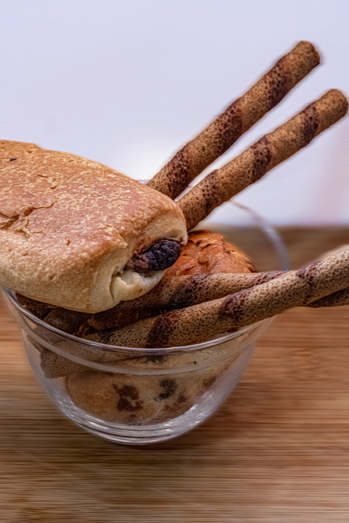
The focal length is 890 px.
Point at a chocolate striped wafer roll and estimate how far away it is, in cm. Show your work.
Pixel: (174, 297)
Opposite edges: (81, 326), (281, 271)
Span in pixels = sqrt((281 - 81)^2 + (326 - 271)^2) = 207 px
Real span ≈ 8.2 cm
Distance = focal length * real span / span in pixels = 890 * 8.2 / 207 = 35.3 cm
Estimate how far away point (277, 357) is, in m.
0.442
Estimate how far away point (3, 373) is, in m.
0.424
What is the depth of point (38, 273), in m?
0.321
